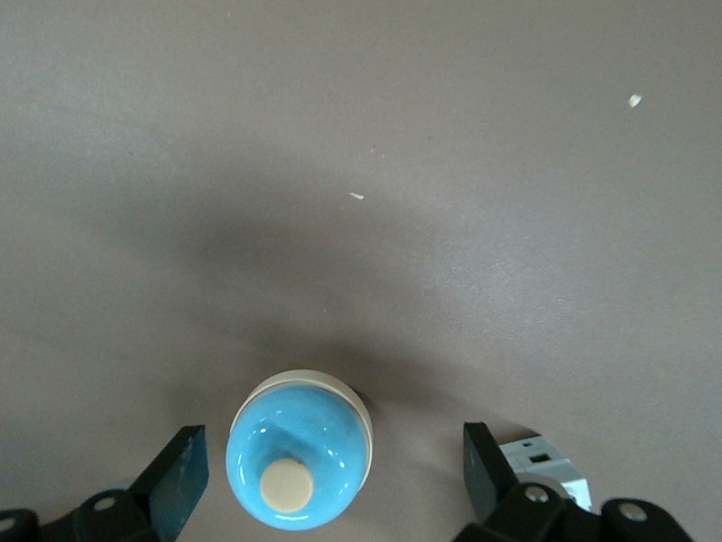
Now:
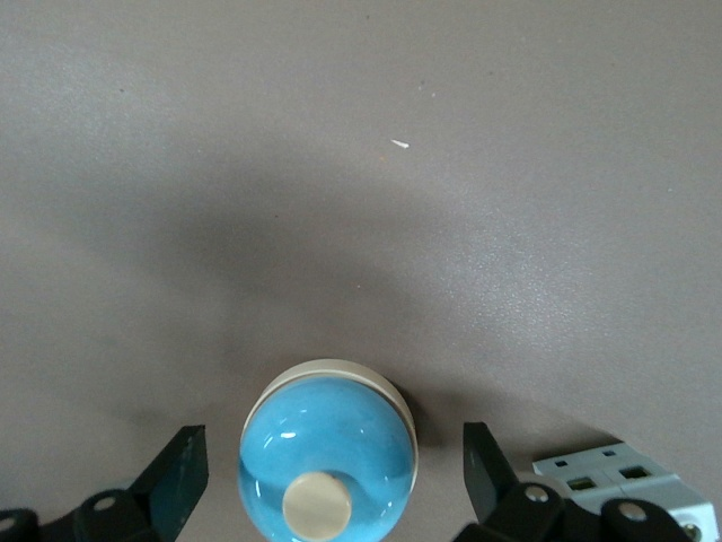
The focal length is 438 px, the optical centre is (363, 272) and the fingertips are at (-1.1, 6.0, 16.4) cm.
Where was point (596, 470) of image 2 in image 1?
[512, 457]
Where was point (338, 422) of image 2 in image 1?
[306, 421]
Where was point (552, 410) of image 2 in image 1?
[482, 407]
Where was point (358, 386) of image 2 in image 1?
[324, 393]
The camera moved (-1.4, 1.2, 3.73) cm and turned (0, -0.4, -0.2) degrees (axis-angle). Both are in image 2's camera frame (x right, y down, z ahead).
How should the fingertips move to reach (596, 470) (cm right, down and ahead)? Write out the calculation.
Match in image 1: (512, 457)
Lens distortion: small
With the camera's turn undone = (512, 457) rotated by (0, 0.4, 0.2) degrees = (515, 458)
Disparity in x = 515 - 596 = -81 px
Pixels from centre = 515 - 363 = 152 px
Depth = (focal length * move right - pixels from centre * move ahead) / disparity = (438 * (-1.4) - 152 * 3.73) / (-81) = (-613.2 - 566.96) / (-81) = -1180.16 / (-81) = 14.6 cm
Right of the camera ~ 7.9 cm
Down from the camera ~ 6.7 cm
Offset = (right, down, depth) - fingertips = (7.9, 6.7, 14.6) - (-1.1, 6.0, 16.4) = (9.0, 0.7, -1.8) cm
Between the fingers? no
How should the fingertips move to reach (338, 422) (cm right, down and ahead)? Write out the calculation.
Match in image 1: (306, 421)
Lens distortion: small
With the camera's turn undone = (306, 421) rotated by (0, 0.4, 0.2) degrees = (309, 421)
Disparity in x = 309 - 338 = -29 px
Pixels from centre = 309 - 363 = -54 px
Depth = (focal length * move right - pixels from centre * move ahead) / disparity = (438 * (-1.4) - (-54) * 3.73) / (-29) = (-613.2 - (-201.42)) / (-29) = -411.78 / (-29) = 14.2 cm
Right of the camera = (x - centre x) * depth / focal length = (338 - 363) * 14.2 / 438 = -0.8 cm
Down from the camera = (y - centre y) * depth / focal length = (422 - 272) * 14.2 / 438 = 4.9 cm
Offset = (right, down, depth) - fingertips = (-0.8, 4.9, 14.2) - (-1.1, 6.0, 16.4) = (0.3, -1.1, -2.2) cm
Between the fingers? maybe
